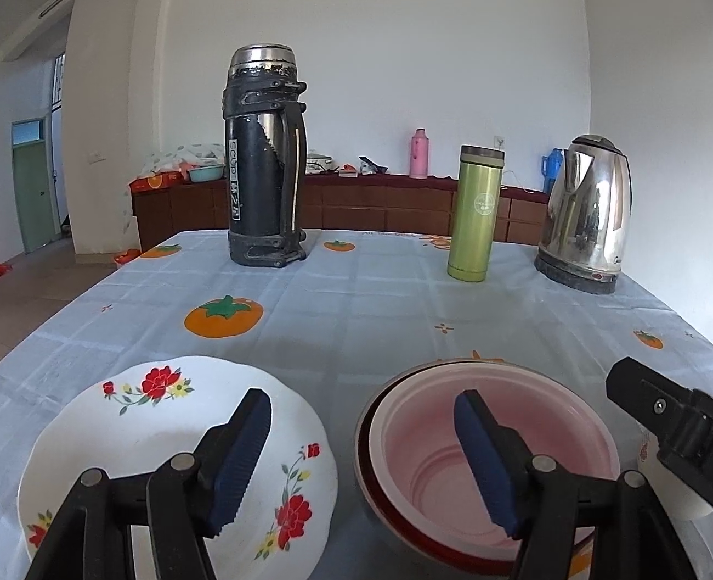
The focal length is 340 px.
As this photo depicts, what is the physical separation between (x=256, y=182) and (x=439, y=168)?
2167 millimetres

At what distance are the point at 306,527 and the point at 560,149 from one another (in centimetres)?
285.7

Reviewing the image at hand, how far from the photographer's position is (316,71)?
2.13 meters

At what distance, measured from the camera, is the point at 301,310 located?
36.4cm

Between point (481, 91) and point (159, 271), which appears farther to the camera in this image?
point (481, 91)

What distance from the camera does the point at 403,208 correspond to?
212.5cm

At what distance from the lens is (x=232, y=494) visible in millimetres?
73

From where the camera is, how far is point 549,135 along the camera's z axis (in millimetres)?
2106

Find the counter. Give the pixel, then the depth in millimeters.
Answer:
[357, 302], 384 millimeters

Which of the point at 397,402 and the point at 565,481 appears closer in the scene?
the point at 565,481

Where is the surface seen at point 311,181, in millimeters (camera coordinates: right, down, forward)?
(-294, -707, 2110)

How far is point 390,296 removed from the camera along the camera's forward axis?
0.40 m

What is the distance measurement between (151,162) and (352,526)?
113.12 inches

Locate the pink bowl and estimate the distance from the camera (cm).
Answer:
[417, 441], 15.9 cm

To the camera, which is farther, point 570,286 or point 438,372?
point 570,286

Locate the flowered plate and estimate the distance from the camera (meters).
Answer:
(138, 423), 0.169 meters

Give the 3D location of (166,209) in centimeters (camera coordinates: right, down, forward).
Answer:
(-143.3, -62.2, 221.4)

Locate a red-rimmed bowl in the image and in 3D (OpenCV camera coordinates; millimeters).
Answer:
[366, 456], at (4, 66, 124)

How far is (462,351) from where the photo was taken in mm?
296

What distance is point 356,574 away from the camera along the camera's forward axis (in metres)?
0.12

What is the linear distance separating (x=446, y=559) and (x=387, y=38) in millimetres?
2725
